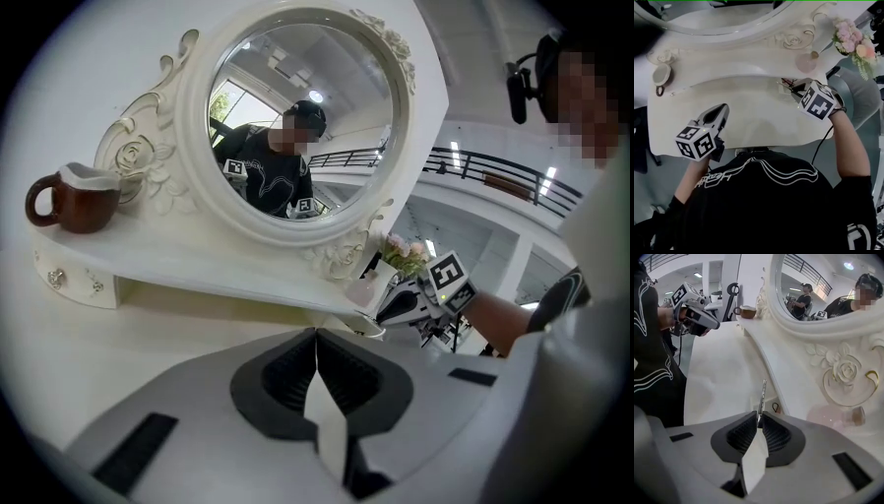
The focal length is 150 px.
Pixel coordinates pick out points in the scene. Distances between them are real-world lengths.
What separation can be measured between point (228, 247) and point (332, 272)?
283mm

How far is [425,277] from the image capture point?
240mm

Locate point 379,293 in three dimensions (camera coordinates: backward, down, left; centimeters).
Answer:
(-46.6, 13.6, -21.9)

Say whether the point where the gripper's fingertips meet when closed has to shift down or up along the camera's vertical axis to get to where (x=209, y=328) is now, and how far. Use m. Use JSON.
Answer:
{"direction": "down", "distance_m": 0.066}

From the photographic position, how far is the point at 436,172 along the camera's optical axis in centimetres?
215.6

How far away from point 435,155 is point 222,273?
3.849 metres

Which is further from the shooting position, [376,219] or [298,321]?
[376,219]

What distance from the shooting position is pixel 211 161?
178mm

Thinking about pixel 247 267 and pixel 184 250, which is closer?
pixel 184 250

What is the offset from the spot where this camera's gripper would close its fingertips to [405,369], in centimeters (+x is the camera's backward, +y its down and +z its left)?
(6.4, -0.6, -2.9)

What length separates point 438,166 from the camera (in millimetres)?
2140

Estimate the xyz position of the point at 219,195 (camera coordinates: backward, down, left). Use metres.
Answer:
(-0.205, -0.093, 0.150)

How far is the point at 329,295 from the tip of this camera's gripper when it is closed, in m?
0.250

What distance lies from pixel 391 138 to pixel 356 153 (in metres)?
4.756

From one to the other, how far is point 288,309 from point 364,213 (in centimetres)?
32.4

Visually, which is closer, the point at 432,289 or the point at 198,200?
the point at 198,200

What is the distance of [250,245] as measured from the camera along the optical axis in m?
0.281

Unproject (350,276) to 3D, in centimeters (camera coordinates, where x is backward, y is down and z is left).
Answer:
(-48.2, 7.9, -12.2)

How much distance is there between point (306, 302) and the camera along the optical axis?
0.263 metres

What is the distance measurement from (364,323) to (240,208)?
435 mm

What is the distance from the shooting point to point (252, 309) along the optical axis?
0.291 meters

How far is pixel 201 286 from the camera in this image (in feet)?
0.508

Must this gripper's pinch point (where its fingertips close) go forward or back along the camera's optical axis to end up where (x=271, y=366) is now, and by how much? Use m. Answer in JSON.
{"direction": "back", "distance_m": 0.054}

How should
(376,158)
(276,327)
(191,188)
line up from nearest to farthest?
(191,188) < (276,327) < (376,158)

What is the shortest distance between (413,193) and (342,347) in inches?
116.29

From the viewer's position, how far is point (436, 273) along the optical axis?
0.222 meters

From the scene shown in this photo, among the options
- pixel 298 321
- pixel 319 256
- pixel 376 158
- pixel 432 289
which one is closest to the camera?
pixel 432 289
